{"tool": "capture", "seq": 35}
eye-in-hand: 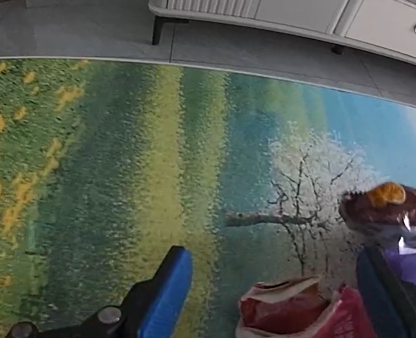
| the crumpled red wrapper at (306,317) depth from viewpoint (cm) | 12 |
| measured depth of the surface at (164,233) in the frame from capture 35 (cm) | 16 |
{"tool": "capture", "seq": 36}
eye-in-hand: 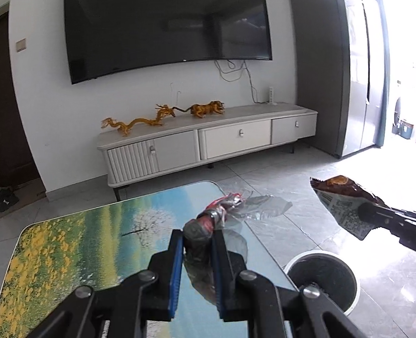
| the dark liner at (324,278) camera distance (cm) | 55 |
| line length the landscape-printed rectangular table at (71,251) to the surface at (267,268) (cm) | 40 |
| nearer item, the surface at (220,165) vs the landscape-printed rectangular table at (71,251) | landscape-printed rectangular table at (71,251) |
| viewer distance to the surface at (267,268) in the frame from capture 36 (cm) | 31 |
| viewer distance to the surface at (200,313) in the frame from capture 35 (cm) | 14 |
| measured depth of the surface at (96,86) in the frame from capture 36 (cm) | 119 |
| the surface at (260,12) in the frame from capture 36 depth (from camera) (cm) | 135 |
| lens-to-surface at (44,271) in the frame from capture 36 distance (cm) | 30 |
